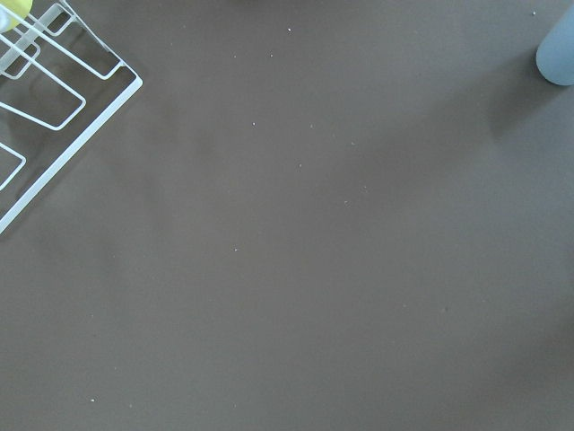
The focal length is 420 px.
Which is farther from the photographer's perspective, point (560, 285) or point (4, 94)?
point (4, 94)

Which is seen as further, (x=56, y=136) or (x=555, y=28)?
(x=56, y=136)

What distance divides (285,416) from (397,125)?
12.32 inches

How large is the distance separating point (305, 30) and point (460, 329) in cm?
34.9

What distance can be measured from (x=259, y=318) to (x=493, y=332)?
0.754 ft

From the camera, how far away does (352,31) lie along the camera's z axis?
1.472 feet

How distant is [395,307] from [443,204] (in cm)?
11.5

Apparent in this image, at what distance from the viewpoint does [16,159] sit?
0.444 m

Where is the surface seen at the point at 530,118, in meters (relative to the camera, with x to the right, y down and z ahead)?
(0.252, -0.103, 0.432)

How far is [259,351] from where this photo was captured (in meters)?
0.413

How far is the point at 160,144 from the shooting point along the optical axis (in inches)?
17.38

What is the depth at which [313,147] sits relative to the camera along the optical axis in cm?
43.5

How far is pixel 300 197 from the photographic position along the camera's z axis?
0.430 meters

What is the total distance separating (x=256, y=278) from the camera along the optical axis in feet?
1.382

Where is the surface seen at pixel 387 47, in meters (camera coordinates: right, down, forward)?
(0.107, -0.182, 0.445)

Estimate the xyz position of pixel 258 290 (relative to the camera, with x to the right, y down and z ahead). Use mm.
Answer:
(-29, 73, 420)

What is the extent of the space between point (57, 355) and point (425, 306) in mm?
371

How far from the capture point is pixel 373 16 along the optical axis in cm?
45.0

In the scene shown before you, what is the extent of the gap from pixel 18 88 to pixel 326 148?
342 millimetres

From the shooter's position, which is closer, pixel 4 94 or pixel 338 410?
pixel 338 410

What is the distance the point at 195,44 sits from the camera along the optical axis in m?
0.453
